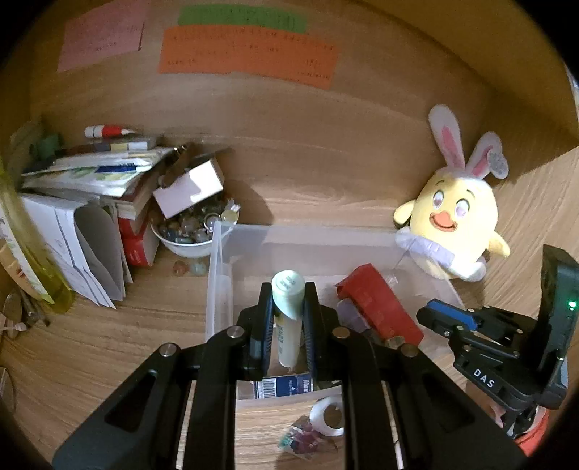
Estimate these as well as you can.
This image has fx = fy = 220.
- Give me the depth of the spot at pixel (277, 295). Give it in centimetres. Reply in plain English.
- Estimated at 10.6 cm.
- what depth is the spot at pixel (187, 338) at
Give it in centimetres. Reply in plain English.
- Its depth is about 18.6 cm.
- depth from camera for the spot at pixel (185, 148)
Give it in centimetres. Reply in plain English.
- Roughly 20.2 cm from the viewpoint.
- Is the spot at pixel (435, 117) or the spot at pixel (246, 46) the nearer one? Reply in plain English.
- Going with the spot at pixel (246, 46).
